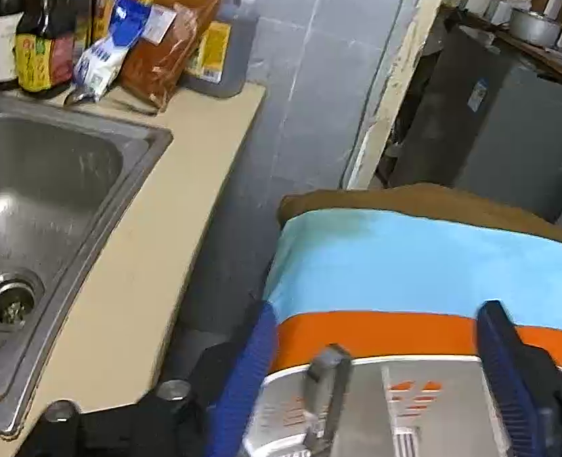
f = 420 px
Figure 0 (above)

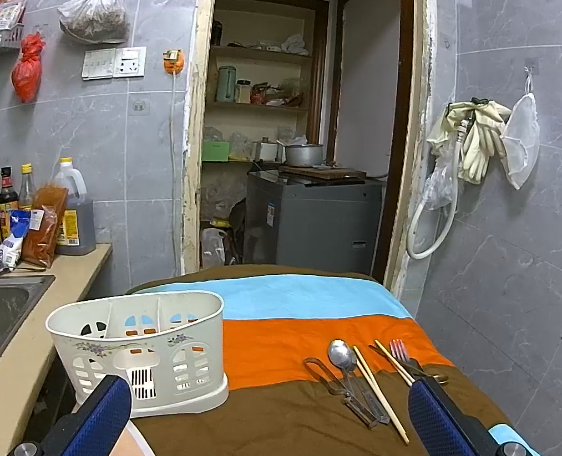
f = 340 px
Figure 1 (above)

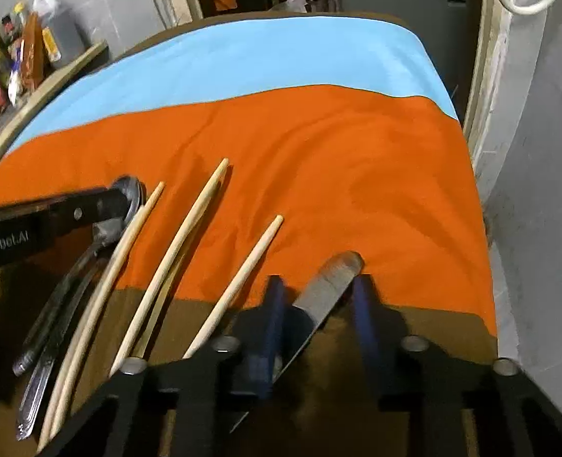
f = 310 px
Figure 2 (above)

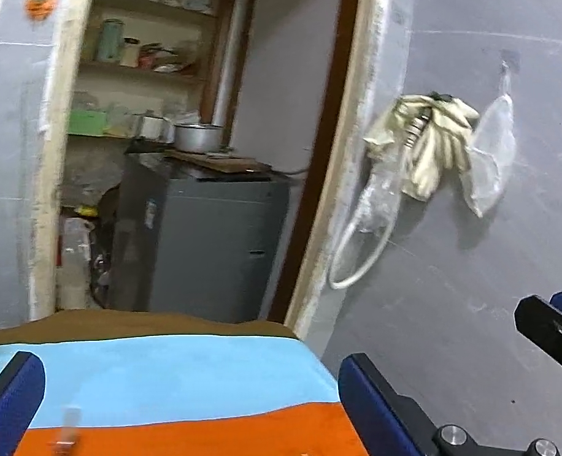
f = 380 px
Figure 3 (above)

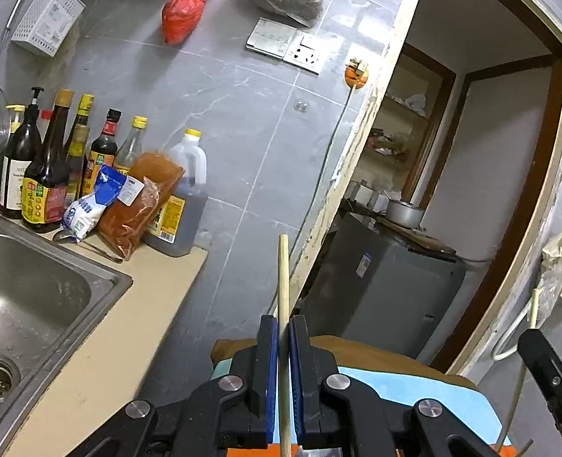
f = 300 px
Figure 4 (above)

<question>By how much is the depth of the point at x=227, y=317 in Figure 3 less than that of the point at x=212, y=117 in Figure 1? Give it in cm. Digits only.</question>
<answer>71.0</answer>
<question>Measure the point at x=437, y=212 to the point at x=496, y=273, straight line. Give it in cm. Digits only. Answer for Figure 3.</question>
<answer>21.7</answer>
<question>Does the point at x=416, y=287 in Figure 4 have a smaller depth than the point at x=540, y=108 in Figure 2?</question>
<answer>nope</answer>
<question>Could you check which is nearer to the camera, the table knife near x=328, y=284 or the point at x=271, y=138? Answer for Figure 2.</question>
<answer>table knife near x=328, y=284</answer>
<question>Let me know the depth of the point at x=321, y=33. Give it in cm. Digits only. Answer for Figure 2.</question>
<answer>25.7</answer>
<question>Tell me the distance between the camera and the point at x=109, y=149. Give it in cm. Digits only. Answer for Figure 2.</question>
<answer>21.3</answer>
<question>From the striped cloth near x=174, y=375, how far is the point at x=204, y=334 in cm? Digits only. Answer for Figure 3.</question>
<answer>10.9</answer>
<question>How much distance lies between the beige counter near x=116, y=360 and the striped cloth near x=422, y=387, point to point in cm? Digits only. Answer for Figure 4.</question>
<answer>46.6</answer>
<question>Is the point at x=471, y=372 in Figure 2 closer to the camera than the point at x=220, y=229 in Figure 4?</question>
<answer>yep</answer>
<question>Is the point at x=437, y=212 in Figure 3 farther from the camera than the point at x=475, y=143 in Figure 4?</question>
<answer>nope</answer>
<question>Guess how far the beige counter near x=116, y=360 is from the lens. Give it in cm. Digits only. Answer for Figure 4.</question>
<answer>28.1</answer>
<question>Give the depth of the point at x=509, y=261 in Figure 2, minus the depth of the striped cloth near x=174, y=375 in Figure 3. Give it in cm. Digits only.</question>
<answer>31.8</answer>
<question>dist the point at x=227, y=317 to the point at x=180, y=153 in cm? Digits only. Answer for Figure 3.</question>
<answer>67.7</answer>
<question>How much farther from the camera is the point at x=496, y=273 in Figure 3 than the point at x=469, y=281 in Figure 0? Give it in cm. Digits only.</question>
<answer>33.1</answer>
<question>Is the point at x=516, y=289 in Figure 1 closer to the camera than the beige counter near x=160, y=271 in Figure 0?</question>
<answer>nope</answer>
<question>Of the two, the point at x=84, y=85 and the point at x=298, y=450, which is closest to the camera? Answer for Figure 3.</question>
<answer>point at x=298, y=450</answer>
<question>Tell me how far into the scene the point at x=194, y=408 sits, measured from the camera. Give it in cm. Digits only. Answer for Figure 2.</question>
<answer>6.0</answer>
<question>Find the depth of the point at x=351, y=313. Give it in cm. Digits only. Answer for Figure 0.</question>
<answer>35.5</answer>
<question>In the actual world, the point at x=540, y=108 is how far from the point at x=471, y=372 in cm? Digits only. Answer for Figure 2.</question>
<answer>78.2</answer>
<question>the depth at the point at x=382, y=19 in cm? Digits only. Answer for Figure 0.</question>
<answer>61.7</answer>
